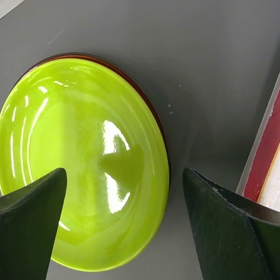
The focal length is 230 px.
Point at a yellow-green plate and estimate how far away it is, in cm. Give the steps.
Position in the image: (80, 160)
Opposite edges: (22, 75), (149, 243)
Apparent span = √((149 - 22)² + (243 - 75)²) = 211 px
Actual span ≈ 14.7 cm
Depth = focal length · actual span / apparent span = 230 · 14.7 / 211 = 16.0 cm
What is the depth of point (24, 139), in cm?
19.1
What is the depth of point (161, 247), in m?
0.17
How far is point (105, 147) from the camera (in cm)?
16.3
